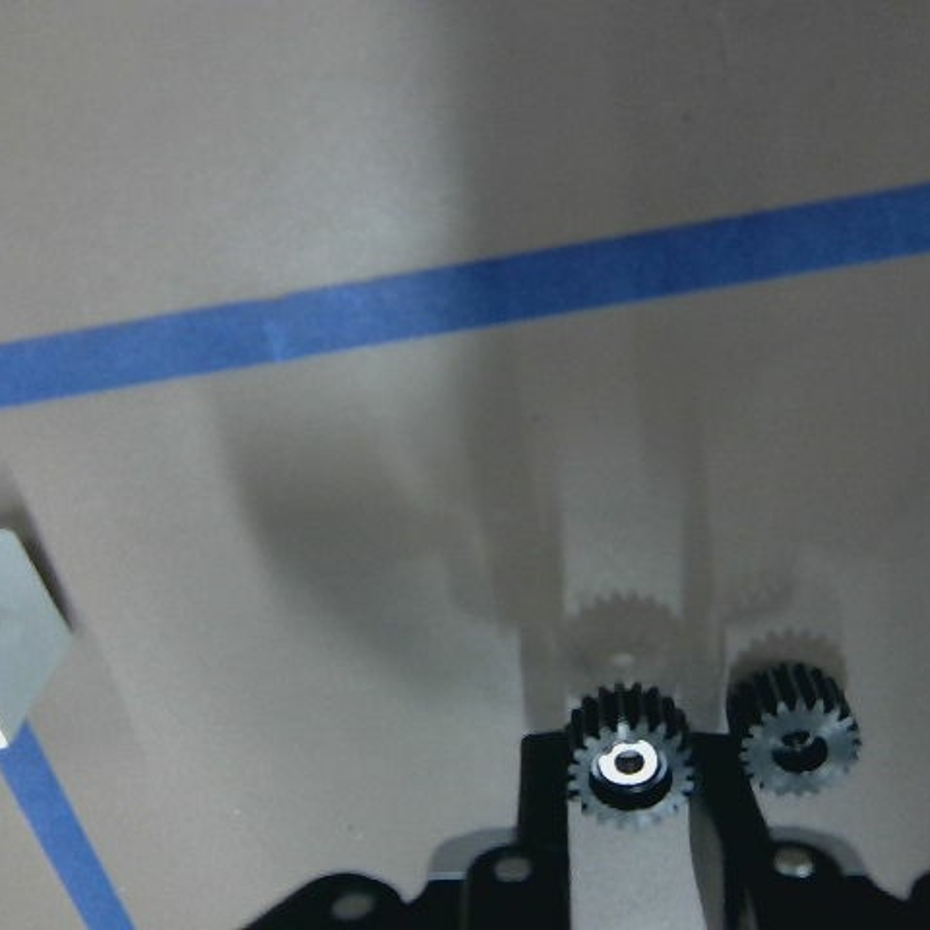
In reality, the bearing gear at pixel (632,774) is 1.9 centimeters wide.
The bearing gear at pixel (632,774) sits 15.4 centimeters from the camera.
